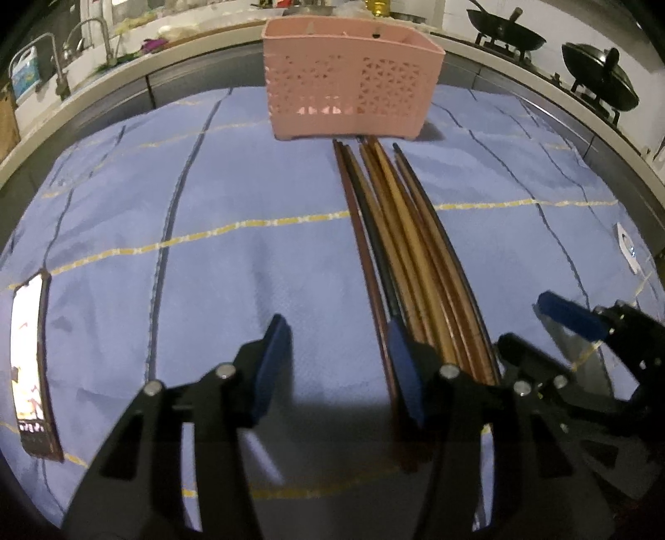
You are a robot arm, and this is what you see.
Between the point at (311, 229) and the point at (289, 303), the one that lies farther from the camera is the point at (311, 229).
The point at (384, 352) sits 0.12 metres from the camera.
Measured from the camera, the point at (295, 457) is 0.09 metres away.
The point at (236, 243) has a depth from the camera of 0.15 metres.
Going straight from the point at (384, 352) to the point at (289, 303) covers 0.06 metres.
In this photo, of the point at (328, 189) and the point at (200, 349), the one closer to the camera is the point at (200, 349).
